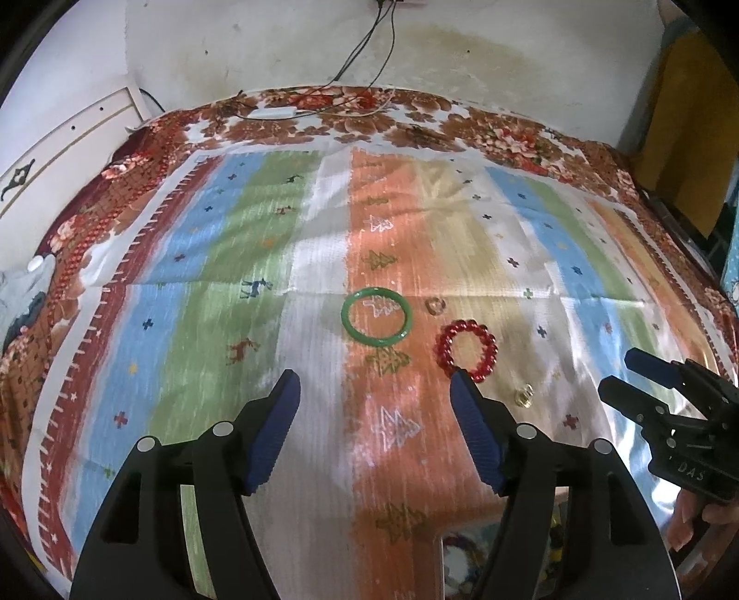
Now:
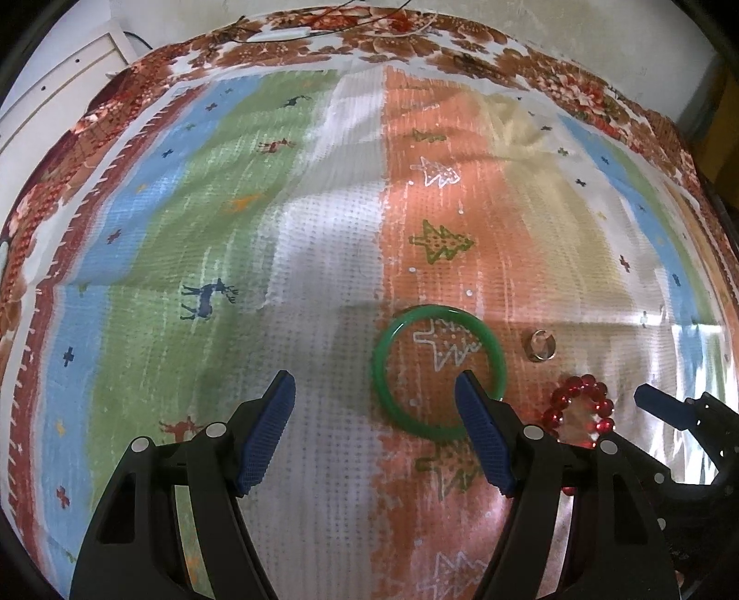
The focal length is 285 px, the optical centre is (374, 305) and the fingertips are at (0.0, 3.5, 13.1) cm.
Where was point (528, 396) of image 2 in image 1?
[430, 331]
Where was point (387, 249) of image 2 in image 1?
[350, 264]
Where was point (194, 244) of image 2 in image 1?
[245, 261]
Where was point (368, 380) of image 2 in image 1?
[340, 321]
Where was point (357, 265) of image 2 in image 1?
[334, 272]
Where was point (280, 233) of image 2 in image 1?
[294, 257]
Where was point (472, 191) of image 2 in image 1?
[401, 232]
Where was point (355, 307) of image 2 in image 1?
[333, 291]
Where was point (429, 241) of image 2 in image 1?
[372, 259]
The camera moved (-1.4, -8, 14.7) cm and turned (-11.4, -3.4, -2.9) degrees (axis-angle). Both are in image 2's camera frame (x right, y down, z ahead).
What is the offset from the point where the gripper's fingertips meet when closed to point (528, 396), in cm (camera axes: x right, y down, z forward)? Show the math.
Match in image 1: (430, 331)
Lens distortion: too large to triangulate
Depth by eye ≈ 13.9 cm
Right of the camera ≈ 8.7 cm
Down from the camera ≈ 5.2 cm
Offset = (right, down, depth) - fingertips = (8.7, 5.2, 13.9) - (0.0, 3.5, 13.1) = (8.7, 1.7, 0.8) cm
Is that point where the fingertips would close? no
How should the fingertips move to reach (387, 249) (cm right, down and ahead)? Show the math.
Match in image 1: (350, 264)
Lens distortion: small
Corrected for the turn = (350, 264) rotated by (11.4, 3.4, 2.9) degrees = (370, 203)
Shift in y = 203 - 249 = -46 px
Pixels from centre = 203 - 305 = -102 px
Depth = (focal length × move down - pixels from centre × move ahead) / shift = (285 × (-8) - (-102) × 14.7) / (-46) = (-2280 - (-1499.4)) / (-46) = -780.6 / (-46) = 17.0 cm
Right of the camera = (x - centre x) × depth / focal length = (387 - 374) × 17.0 / 285 = 0.8 cm
Down from the camera = (y - centre y) × depth / focal length = (249 - 305) × 17.0 / 285 = -3.3 cm
Offset = (right, down, depth) - fingertips = (0.8, -3.3, 17.0) - (0.0, 3.5, 13.1) = (0.8, -6.8, 3.9) cm
Is that point where the fingertips would close? no
